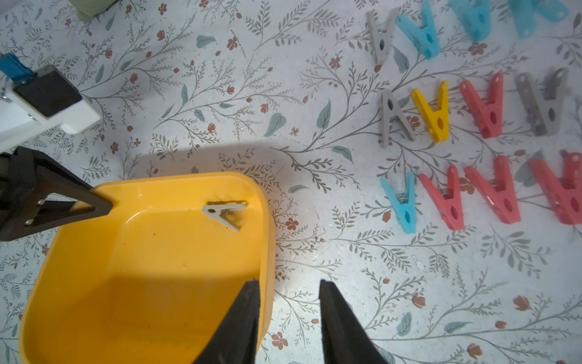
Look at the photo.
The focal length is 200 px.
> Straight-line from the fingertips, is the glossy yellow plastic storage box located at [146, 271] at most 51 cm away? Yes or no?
Yes.
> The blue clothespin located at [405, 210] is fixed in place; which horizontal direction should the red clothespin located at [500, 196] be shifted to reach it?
Left.
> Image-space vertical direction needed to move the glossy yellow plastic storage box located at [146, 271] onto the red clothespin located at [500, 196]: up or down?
Up.
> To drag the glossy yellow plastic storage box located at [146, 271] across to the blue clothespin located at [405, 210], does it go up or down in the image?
Up.
